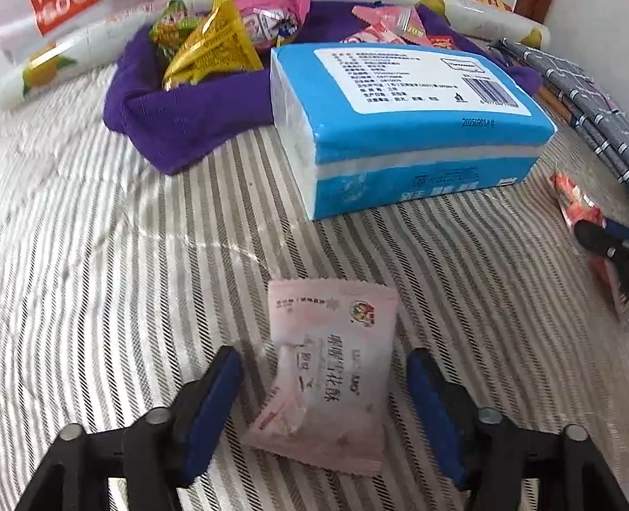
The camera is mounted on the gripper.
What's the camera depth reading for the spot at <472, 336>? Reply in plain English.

132 mm from the camera.

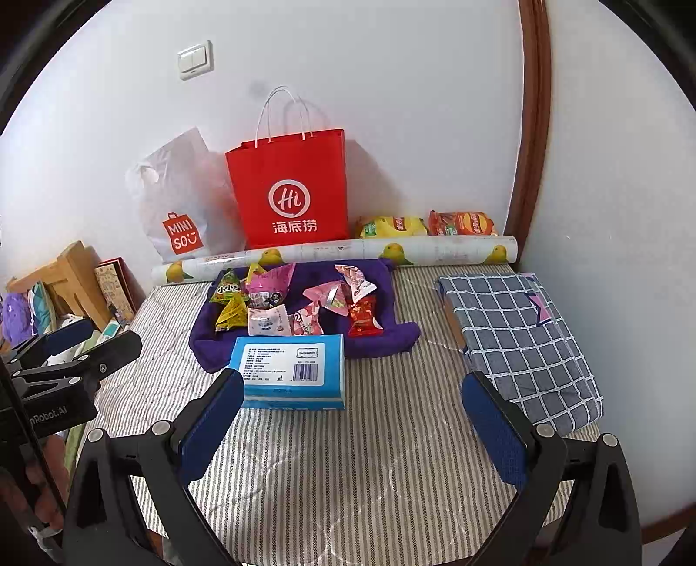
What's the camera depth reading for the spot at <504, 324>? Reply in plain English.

400 mm from the camera.

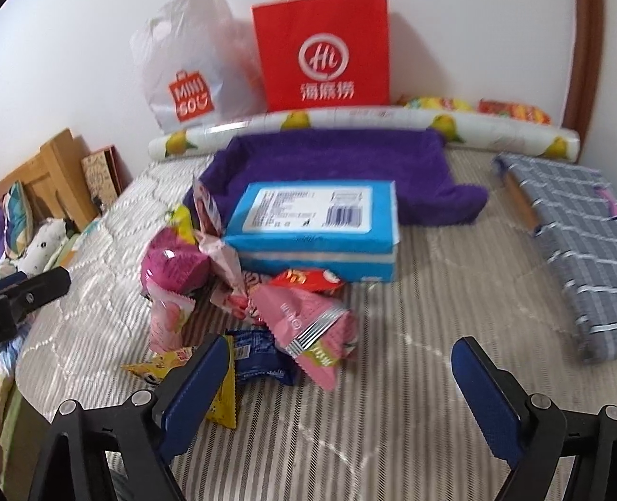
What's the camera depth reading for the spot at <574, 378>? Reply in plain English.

157 mm from the camera.

